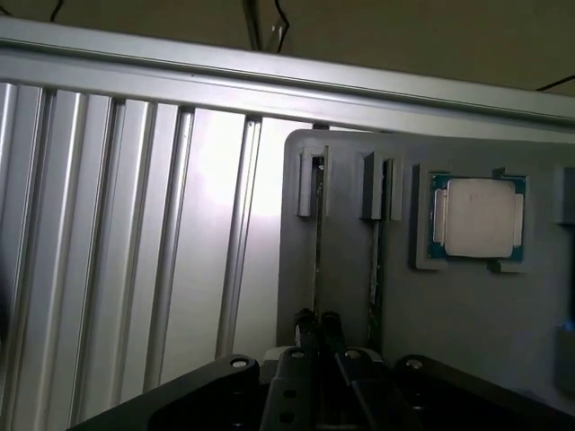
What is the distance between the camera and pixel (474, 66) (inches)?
Pixel (474, 66) appears at a camera distance of 42.0 inches.
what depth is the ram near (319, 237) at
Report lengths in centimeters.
Relative to the camera, the ram near (319, 237) sits at a depth of 19.3 centimeters.
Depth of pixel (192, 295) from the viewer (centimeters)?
From the lens, pixel (192, 295) is about 20.1 centimeters away.
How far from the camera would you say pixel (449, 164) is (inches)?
From the viewpoint of this photo, pixel (449, 164) is 7.6 inches away.
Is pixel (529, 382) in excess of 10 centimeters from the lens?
yes
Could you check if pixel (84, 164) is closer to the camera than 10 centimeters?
no
